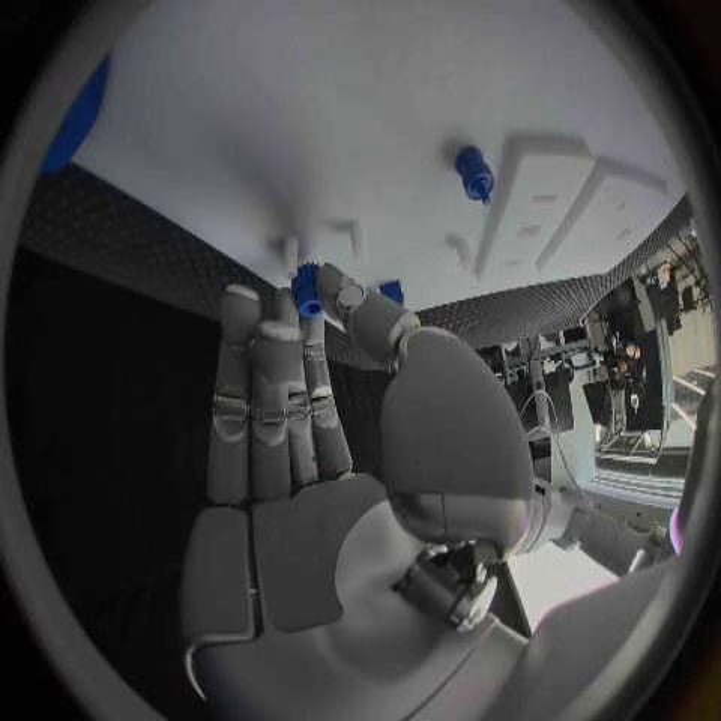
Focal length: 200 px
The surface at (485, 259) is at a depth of 131 mm.
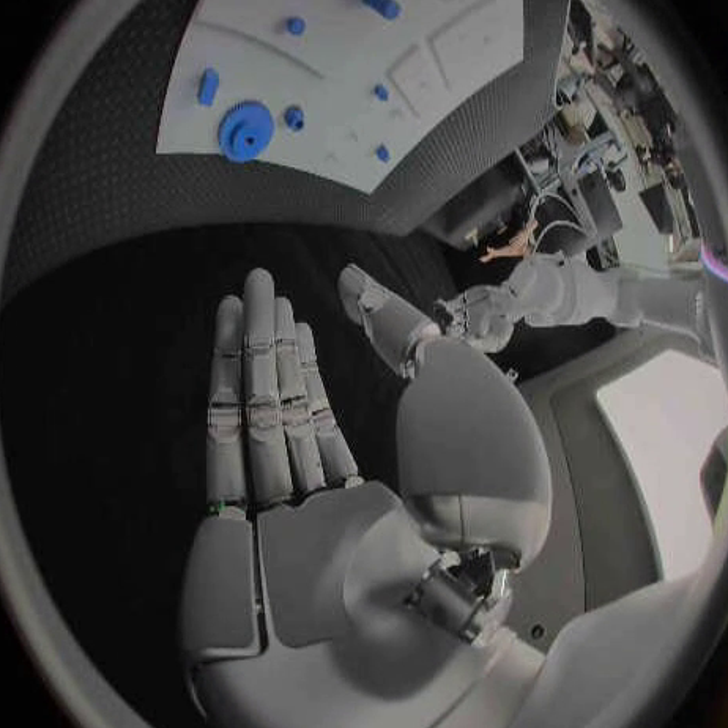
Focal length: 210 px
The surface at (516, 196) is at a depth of 1122 mm.
